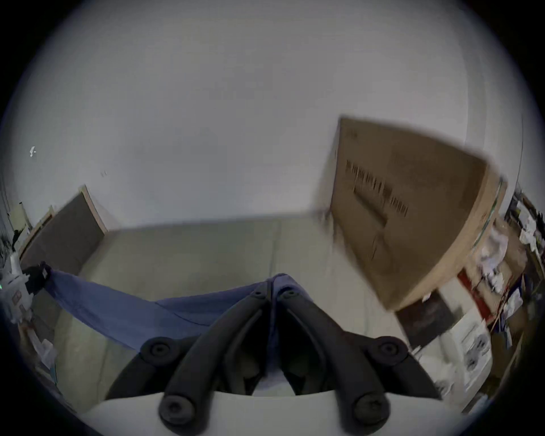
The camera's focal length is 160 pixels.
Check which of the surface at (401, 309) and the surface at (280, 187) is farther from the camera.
The surface at (280, 187)

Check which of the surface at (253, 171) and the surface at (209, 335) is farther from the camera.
The surface at (253, 171)

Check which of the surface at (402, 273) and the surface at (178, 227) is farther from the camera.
The surface at (178, 227)

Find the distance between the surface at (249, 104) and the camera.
21in

